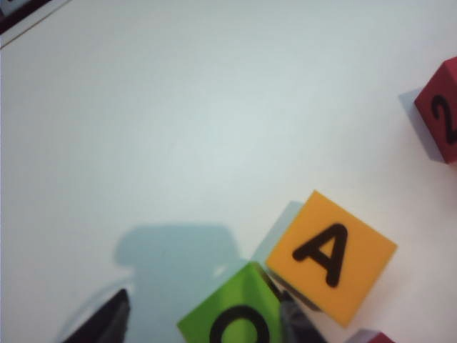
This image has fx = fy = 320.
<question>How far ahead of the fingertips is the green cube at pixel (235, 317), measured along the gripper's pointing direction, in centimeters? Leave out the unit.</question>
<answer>4.7</answer>
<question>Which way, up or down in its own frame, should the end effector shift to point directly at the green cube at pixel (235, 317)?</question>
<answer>down</answer>
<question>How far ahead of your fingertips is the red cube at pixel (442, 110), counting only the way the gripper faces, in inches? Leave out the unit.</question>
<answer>5.3</answer>
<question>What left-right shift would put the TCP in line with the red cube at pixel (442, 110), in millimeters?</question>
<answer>right by 138</answer>
